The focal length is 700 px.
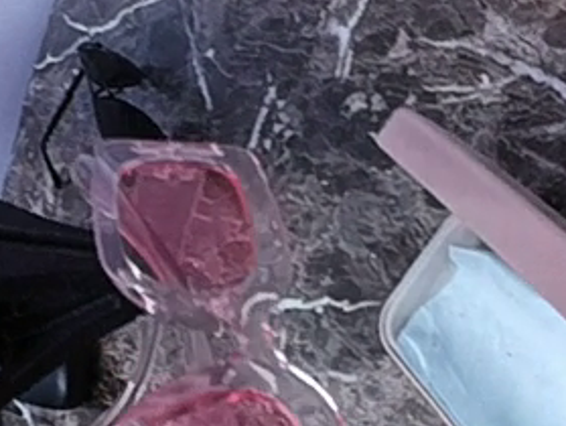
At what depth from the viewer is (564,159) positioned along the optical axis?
0.24 meters

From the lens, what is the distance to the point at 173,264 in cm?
16.3

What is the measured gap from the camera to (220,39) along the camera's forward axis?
437 millimetres

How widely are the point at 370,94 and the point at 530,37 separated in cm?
8.7

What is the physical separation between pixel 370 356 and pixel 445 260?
6.0cm

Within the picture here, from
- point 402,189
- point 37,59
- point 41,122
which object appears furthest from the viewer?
point 37,59

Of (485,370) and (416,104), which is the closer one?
(485,370)

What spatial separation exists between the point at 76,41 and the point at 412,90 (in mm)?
424

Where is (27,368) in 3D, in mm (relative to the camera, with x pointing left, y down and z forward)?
(84, 51, 215)

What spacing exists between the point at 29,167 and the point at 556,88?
1.766 feet

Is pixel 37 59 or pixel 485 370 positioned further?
pixel 37 59

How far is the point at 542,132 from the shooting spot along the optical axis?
0.26 metres

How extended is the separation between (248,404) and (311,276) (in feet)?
0.67

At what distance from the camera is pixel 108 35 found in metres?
0.57

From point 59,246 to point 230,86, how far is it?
0.23m

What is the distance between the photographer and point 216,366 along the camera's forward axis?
0.14 meters

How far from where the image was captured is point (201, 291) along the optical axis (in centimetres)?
15.7

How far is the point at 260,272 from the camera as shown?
0.16m

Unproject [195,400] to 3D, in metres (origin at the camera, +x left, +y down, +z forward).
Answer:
(0.017, 0.036, 0.129)

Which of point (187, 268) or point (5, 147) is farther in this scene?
point (5, 147)

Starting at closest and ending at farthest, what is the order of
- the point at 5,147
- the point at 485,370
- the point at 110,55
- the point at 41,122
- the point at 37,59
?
the point at 485,370 < the point at 110,55 < the point at 41,122 < the point at 37,59 < the point at 5,147

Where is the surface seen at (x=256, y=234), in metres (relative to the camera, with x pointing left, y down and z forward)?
(0.007, 0.005, 0.173)

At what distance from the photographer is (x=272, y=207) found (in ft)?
0.59
